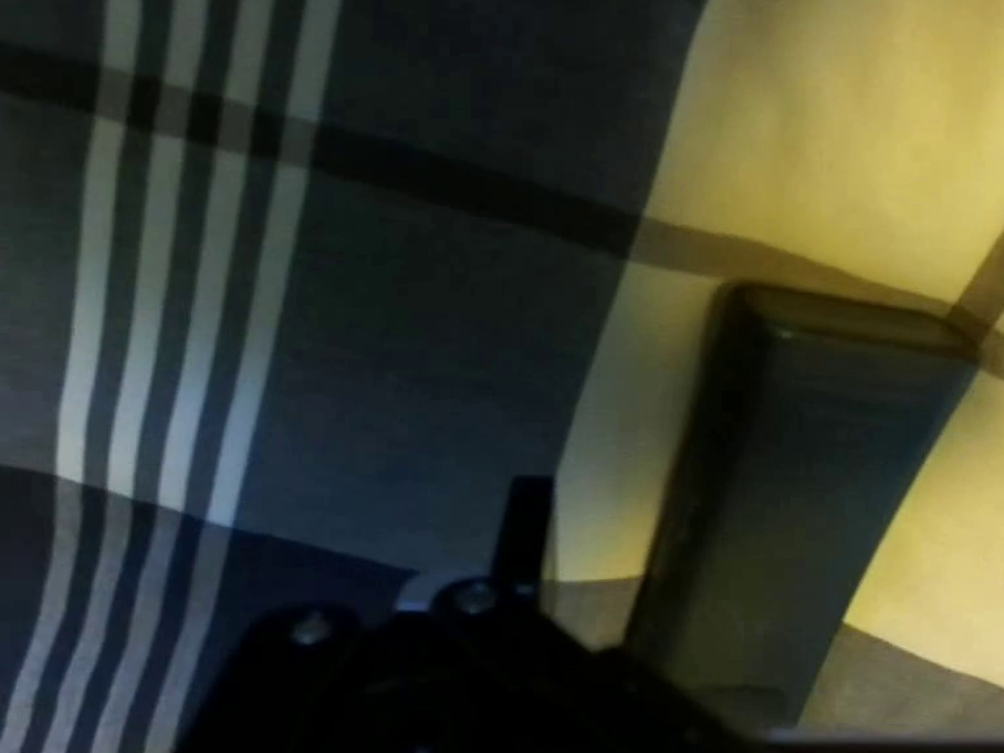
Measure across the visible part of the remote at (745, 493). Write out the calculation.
True span ≈ 4.8 cm
Edge pixels: (670, 473), (885, 532)
Apparent span = √((885 - 670)² + (532 - 473)²) = 223 px
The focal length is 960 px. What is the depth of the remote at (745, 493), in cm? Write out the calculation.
Distance = focal length × true span / apparent span = 960 × 4.8 / 223 = 20.7 cm
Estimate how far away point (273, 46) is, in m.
0.16
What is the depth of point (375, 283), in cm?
18.2
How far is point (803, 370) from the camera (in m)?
0.18
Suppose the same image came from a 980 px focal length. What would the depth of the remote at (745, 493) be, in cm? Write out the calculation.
Distance = focal length × true span / apparent span = 980 × 4.8 / 223 = 21.1 cm
